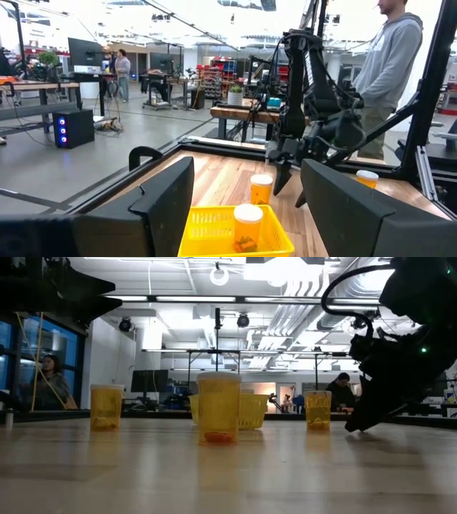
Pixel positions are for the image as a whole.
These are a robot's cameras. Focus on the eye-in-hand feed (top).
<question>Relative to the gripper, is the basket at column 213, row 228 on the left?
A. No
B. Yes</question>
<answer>B. Yes</answer>
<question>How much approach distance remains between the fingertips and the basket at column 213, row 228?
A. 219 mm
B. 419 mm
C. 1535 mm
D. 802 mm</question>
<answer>A. 219 mm</answer>
